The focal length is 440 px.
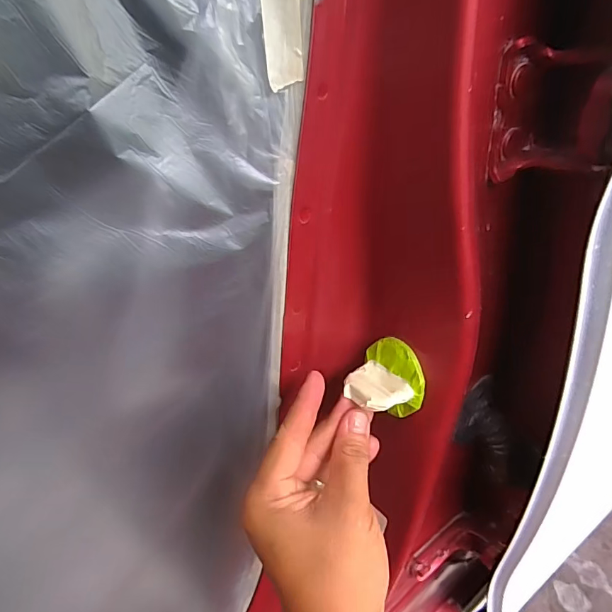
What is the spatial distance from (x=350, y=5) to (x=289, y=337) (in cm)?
18.5

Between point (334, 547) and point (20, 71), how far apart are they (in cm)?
26.8

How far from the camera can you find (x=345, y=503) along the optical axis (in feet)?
0.81

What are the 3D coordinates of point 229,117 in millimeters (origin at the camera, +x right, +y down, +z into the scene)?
(-39, -95, 222)

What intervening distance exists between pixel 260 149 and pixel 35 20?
0.11 metres

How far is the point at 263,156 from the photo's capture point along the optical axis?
234 millimetres

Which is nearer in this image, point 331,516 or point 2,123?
point 2,123

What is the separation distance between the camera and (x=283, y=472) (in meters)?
0.26

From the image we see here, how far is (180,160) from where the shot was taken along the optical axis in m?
0.22

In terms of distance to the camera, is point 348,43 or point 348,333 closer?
point 348,43

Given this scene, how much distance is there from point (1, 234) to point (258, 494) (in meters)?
0.19

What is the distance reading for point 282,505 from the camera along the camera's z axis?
251 millimetres

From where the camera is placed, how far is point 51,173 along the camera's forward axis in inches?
7.90

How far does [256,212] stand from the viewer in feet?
0.80

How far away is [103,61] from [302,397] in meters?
0.21

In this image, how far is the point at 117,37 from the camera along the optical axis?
19.4 cm

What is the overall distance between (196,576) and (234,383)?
0.684 feet

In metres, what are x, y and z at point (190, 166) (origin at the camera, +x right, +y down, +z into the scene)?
(-0.059, -0.071, 0.224)

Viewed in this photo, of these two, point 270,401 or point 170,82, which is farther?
point 270,401

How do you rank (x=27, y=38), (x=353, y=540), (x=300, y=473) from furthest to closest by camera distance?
(x=300, y=473), (x=353, y=540), (x=27, y=38)

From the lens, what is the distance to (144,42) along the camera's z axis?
0.657 feet

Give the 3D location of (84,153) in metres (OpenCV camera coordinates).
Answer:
(-0.103, -0.071, 0.204)

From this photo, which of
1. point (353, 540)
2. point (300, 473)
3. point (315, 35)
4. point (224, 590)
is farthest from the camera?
point (224, 590)
